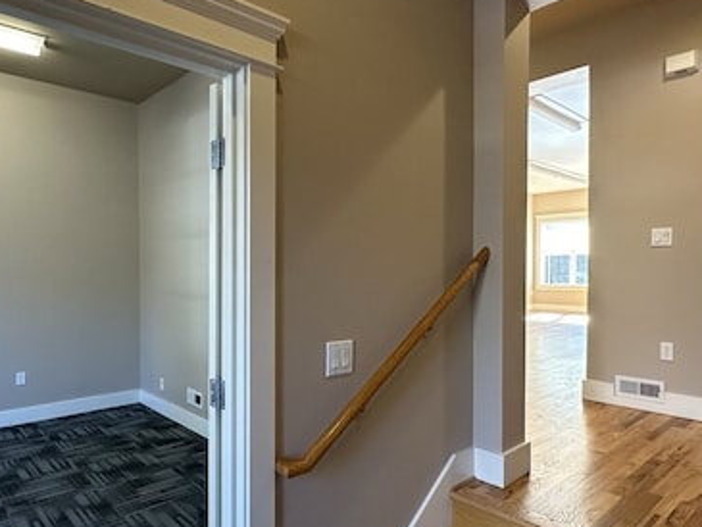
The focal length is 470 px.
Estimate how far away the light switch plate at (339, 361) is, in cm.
162.4
